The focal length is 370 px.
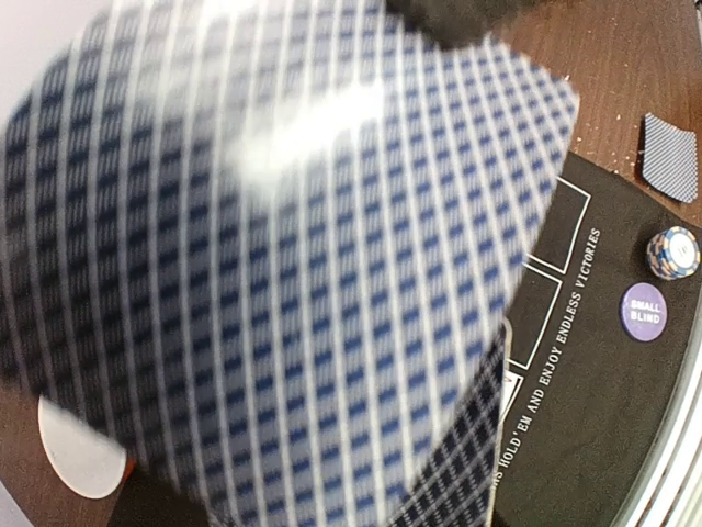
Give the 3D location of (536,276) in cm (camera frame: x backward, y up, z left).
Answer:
(-25.5, -0.2, -13.1)

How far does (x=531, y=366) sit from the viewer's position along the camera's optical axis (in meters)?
0.24

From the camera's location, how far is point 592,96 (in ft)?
0.94

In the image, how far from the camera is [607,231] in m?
0.26

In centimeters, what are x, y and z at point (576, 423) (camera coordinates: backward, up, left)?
(-22.7, -11.1, -16.0)

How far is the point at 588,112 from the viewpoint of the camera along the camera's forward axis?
11.20 inches

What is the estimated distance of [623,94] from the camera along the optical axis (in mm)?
285

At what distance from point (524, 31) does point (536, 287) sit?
11.16 inches

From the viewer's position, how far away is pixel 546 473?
22.2cm

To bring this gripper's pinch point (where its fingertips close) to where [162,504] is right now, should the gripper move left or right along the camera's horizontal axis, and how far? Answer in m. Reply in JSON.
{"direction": "left", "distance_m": 0.172}

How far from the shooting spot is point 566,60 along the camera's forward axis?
301 millimetres

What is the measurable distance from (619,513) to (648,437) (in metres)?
0.07

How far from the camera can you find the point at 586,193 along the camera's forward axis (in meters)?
0.26

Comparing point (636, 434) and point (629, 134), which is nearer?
point (636, 434)

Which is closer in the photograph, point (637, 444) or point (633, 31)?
point (637, 444)

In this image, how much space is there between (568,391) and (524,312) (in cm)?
7.0

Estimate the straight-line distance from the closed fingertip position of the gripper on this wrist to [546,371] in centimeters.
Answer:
19.9

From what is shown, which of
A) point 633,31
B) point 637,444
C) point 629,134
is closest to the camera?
point 637,444

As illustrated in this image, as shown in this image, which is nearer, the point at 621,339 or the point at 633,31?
the point at 621,339

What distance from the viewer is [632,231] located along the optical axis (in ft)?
0.82

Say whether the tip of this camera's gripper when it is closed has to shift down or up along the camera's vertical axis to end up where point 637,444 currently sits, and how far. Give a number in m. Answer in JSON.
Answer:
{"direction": "down", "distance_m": 0.082}

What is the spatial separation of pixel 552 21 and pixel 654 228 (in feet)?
0.86

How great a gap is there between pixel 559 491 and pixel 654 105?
0.38m

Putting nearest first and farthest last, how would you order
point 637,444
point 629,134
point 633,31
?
point 637,444 → point 629,134 → point 633,31

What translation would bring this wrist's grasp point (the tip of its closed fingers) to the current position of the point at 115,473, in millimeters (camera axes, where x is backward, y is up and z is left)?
(-121, -104, 193)

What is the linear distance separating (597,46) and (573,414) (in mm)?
382

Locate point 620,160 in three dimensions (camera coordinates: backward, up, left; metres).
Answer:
(-0.270, 0.103, -0.237)
